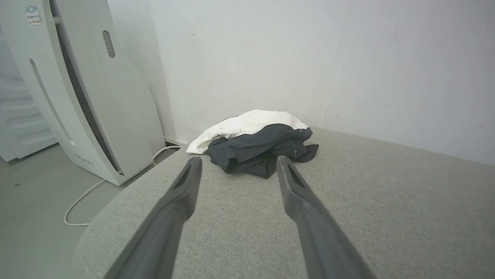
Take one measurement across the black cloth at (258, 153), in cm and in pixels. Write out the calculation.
Actual size ~ 15.3 cm
Edges: (218, 165), (304, 141)
Size in the image = sqrt((304 - 218)**2 + (165 - 141)**2) = 89 px
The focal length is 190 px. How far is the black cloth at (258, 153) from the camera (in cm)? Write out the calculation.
Distance = focal length * actual size / size in the image = 190 * 15.3 / 89 = 32.7 cm
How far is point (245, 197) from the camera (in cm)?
28.8
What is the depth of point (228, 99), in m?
0.801
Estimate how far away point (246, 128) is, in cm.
41.3
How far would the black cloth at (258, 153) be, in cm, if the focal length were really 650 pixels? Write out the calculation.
Distance = focal length * actual size / size in the image = 650 * 15.3 / 89 = 111.7 cm
